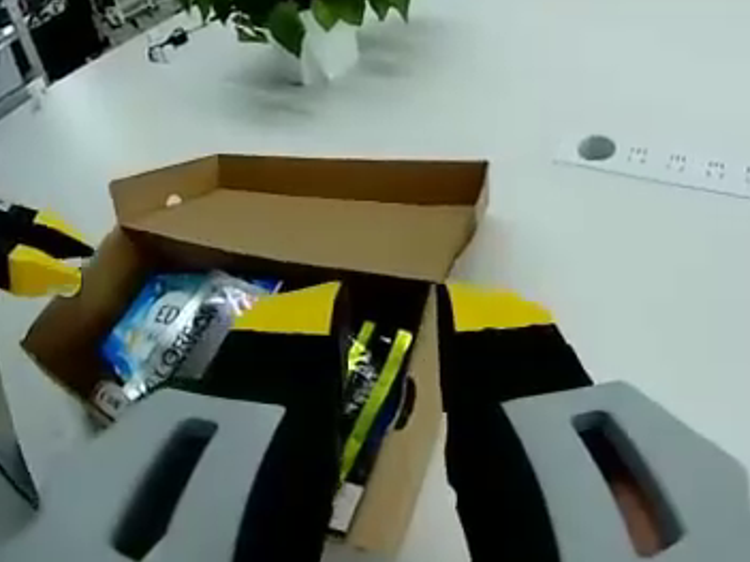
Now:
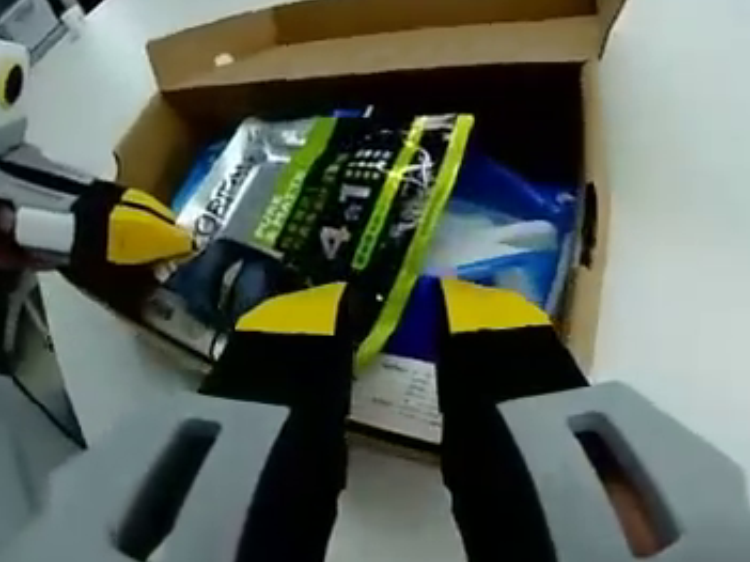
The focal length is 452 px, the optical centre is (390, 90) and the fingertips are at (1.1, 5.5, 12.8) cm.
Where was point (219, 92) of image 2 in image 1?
[165, 239]
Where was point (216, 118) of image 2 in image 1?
[161, 252]
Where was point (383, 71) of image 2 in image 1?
[292, 260]
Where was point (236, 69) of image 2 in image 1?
[182, 213]
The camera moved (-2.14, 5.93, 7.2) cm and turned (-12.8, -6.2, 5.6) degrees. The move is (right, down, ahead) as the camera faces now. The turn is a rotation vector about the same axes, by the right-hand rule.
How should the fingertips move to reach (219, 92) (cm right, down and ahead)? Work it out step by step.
Same point in image 1: (165, 239)
Lens distortion: too large to triangulate
Depth by eye ≈ 27.7 cm
Right of the camera ≈ -11.1 cm
Down from the camera ≈ 0.2 cm
Offset = (right, down, depth) - fingertips = (-11.1, 0.2, 27.7) - (1.1, 5.5, 12.8) = (-12.2, -5.3, 14.9) cm
Would closing now pinch that exact spot? no
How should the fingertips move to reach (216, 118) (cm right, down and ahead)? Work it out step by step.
Same point in image 1: (161, 252)
Lens distortion: too large to triangulate
Depth by eye ≈ 29.7 cm
Right of the camera ≈ -12.0 cm
Down from the camera ≈ 2.0 cm
Offset = (right, down, depth) - fingertips = (-12.0, 2.0, 29.7) - (1.1, 5.5, 12.8) = (-13.1, -3.5, 16.9) cm
Would closing now pinch that exact spot? no
